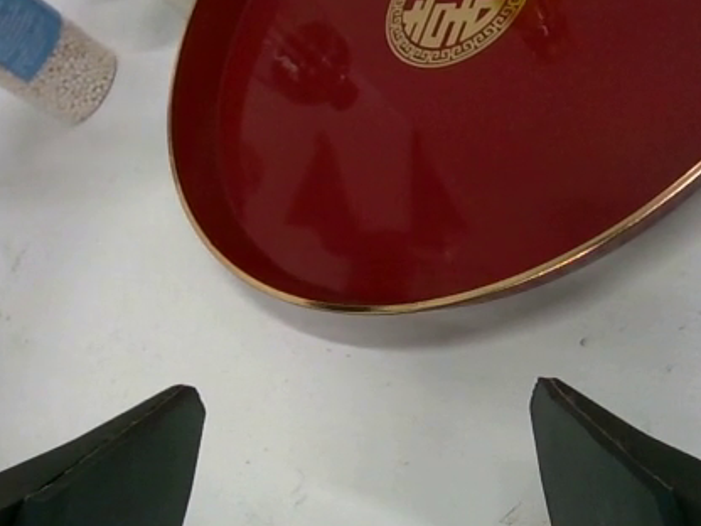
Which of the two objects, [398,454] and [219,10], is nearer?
[398,454]

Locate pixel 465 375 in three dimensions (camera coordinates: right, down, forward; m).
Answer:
(0.040, 0.039, 0.229)

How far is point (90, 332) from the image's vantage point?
14.33 inches

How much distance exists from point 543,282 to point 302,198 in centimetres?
12.9

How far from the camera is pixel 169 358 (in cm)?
32.0

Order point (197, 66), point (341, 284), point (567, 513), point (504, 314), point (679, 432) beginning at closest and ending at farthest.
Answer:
1. point (567, 513)
2. point (679, 432)
3. point (504, 314)
4. point (341, 284)
5. point (197, 66)

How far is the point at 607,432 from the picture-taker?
10.3cm

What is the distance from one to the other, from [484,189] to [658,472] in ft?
0.556

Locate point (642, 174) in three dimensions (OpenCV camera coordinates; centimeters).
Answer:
(9.5, -2.9, 21.2)

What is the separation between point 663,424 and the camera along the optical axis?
0.612 feet

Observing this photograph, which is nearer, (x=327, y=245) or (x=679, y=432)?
(x=679, y=432)

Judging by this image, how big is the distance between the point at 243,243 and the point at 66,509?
8.61 inches

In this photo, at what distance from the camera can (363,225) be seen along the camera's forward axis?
0.897 feet

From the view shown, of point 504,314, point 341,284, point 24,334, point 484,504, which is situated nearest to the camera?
point 484,504

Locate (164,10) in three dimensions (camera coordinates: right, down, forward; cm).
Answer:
(-11.8, -16.0, 43.9)

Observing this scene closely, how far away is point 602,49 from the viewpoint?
0.240m

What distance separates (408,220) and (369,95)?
71mm

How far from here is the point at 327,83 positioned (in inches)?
12.59

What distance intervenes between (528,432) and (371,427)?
60 mm

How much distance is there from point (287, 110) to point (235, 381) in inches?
5.25

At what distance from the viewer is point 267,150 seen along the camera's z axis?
0.327 m

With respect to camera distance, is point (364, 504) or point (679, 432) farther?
point (364, 504)

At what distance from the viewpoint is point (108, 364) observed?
345 mm
